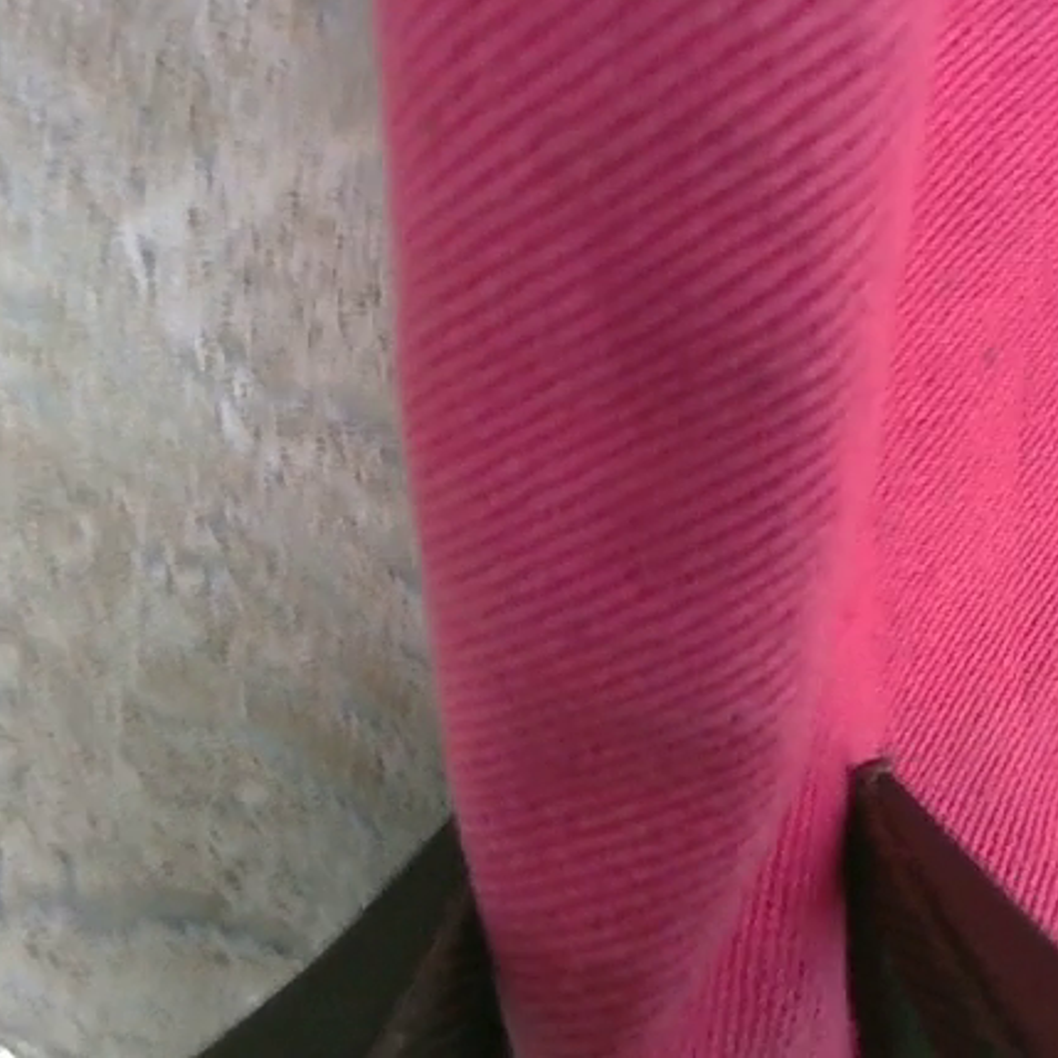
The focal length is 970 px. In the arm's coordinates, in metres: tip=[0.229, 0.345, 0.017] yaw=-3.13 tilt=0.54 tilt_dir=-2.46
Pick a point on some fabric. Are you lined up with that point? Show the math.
Fabric: pixel (923, 270)
Going straight down, the gripper lands at: (688, 823)
Error right in the image: about 0.032 m
Error up in the image: about 0.054 m
Image right, in the arm's axes = (cos(yaw), sin(yaw)) = (cos(-3.13), sin(-3.13)) = (-1.000, -0.012)
Image up, in the arm's axes = (-sin(yaw), cos(yaw)) = (0.012, -1.000)
Move = error right * image right + error up * image up = 0.032 * (-1.000, -0.012) + 0.054 * (0.012, -1.000) = (-0.031, -0.054) m
Target = tip + move = (0.229, 0.345) + (-0.031, -0.054) = (0.198, 0.291) m
Distance to move = sqrt((-0.031)^2 + (-0.054)^2) = 0.062 m
Lined up (within 0.02 m)? 0.062 >= 0.02, so no
